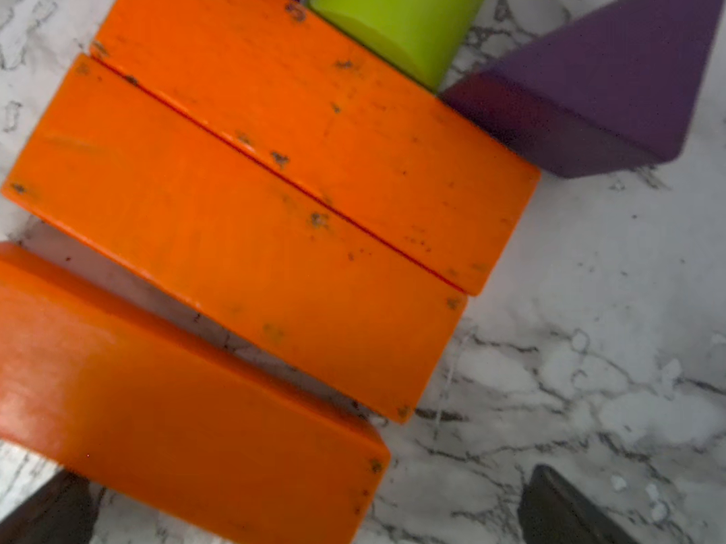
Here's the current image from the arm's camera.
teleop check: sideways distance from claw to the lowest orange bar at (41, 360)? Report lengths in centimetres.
5.0 centimetres to the left
